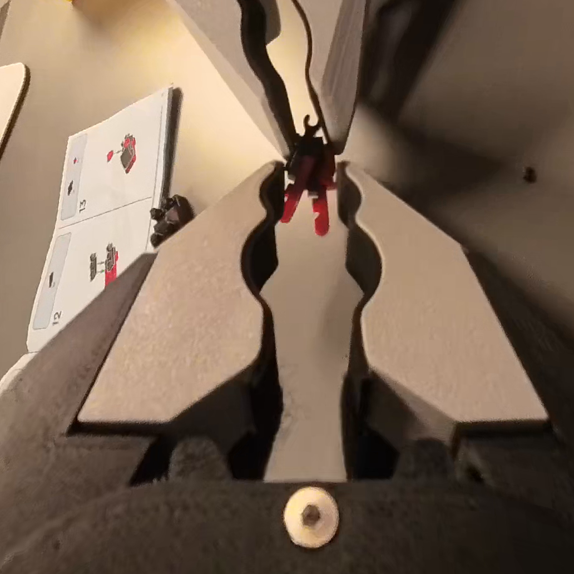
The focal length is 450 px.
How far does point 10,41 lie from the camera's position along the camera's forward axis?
1.360 feet

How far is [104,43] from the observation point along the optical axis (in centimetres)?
29.4

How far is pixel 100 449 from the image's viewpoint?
0.219ft

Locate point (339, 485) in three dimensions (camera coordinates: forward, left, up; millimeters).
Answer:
(58, -7, -22)

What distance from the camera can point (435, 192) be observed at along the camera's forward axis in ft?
0.442

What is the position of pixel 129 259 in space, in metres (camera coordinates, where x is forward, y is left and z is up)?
(0.226, 0.076, 0.017)

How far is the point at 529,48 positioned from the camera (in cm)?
12.1

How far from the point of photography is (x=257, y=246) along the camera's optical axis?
10.0 centimetres

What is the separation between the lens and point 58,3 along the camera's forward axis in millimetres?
361

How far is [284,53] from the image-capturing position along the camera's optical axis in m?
0.189

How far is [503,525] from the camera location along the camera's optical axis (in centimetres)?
5.3

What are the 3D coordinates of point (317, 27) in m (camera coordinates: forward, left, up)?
(0.116, -0.009, 0.075)
